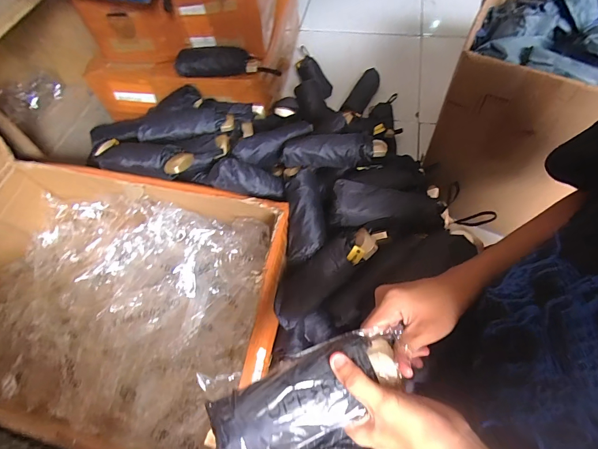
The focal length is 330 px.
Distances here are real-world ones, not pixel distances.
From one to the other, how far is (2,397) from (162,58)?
698mm

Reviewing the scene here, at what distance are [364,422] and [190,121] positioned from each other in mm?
567

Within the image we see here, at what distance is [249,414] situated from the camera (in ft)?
0.903

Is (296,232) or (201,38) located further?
(201,38)

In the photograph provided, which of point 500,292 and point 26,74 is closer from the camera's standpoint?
point 500,292

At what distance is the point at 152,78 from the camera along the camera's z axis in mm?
726

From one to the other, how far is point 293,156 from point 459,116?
10.32 inches

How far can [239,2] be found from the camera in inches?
24.92

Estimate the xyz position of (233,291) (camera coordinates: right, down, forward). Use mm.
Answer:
(-121, 125, 622)

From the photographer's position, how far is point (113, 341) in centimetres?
56.0

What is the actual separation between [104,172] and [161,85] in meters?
0.266

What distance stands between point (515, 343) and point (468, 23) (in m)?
1.377

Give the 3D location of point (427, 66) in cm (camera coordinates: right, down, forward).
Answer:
(36.3, -44.7, 94.9)

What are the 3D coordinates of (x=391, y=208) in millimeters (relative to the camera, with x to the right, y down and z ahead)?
(133, -24, 481)

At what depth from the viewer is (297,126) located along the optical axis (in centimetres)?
63.7

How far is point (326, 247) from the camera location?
476mm

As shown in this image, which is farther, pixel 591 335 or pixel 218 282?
pixel 218 282

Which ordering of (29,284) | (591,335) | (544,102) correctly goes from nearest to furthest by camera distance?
(591,335) < (544,102) < (29,284)

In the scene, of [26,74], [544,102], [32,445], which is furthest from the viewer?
[26,74]

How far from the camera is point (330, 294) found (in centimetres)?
46.8

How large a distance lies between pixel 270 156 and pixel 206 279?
0.262 m

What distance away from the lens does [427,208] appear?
0.487 meters

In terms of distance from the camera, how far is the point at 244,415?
275 mm
